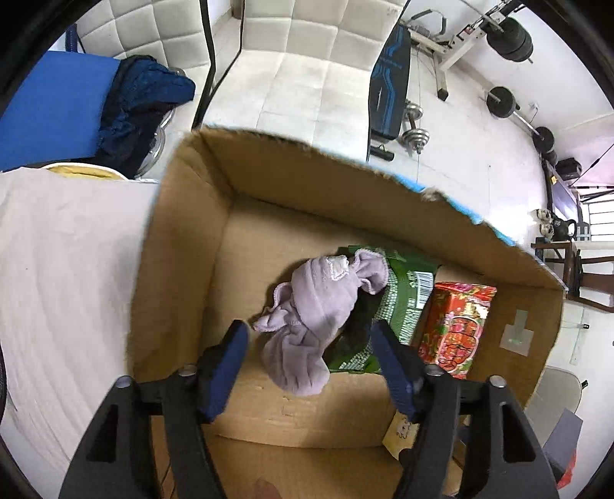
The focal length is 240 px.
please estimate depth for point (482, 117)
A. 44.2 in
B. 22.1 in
A.
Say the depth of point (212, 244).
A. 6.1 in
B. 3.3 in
A.
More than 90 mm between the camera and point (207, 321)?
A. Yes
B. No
A.
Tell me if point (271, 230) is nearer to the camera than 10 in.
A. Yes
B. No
A.
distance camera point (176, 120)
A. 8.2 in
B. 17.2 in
B.
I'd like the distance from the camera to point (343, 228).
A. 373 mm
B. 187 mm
B.
